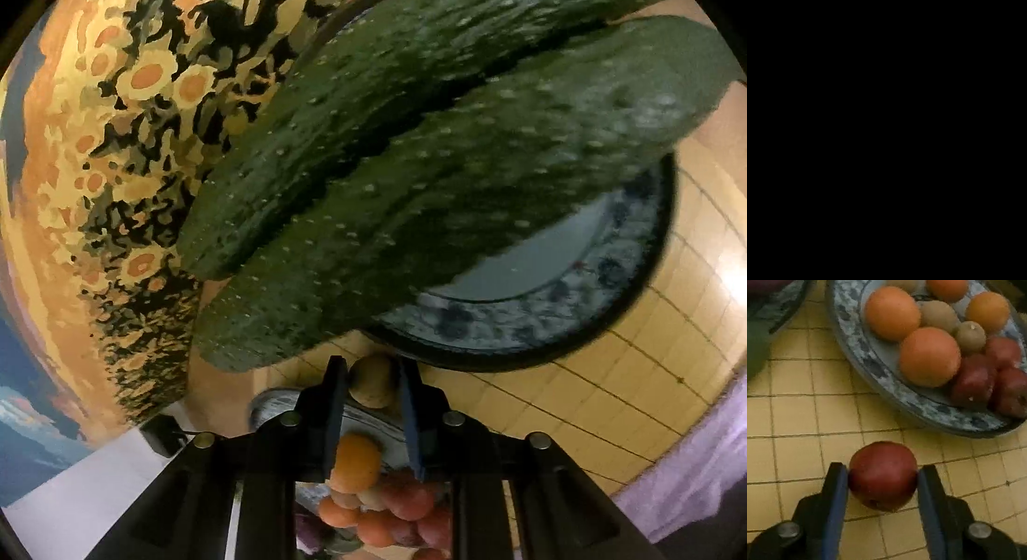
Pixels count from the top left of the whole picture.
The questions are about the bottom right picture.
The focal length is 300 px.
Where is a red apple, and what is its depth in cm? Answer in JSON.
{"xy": [883, 474], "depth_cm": 11.7}
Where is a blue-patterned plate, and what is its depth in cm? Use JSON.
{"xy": [843, 316], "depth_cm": 17.5}
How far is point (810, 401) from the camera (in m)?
0.158
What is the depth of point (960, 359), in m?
0.175
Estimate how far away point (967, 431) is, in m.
0.164
